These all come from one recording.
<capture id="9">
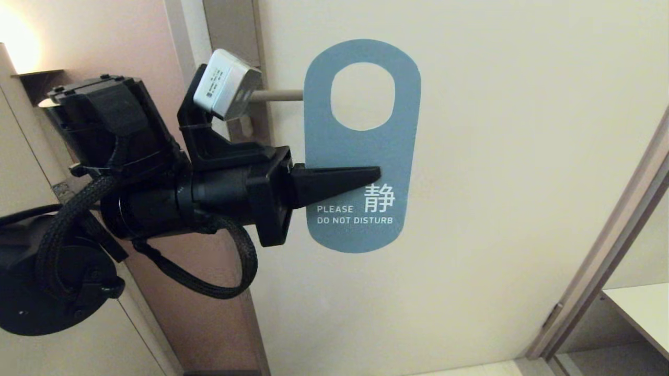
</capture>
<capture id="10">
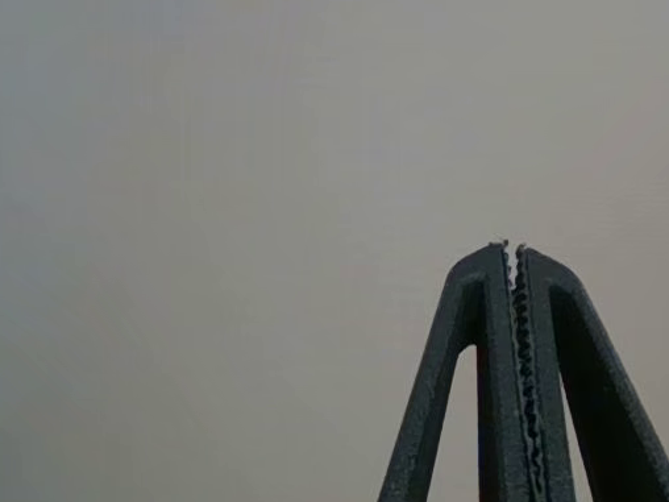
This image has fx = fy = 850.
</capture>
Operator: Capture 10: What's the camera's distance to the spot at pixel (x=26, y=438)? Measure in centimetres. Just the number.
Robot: 66.8
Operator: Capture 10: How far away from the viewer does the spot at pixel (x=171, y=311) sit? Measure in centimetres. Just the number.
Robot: 59.6
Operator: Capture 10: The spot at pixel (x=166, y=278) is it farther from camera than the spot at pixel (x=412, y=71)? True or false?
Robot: true
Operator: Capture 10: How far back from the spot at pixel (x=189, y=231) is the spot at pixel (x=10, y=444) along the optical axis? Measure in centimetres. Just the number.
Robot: 11.3
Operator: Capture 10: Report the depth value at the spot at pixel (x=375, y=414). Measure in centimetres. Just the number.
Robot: 63.5
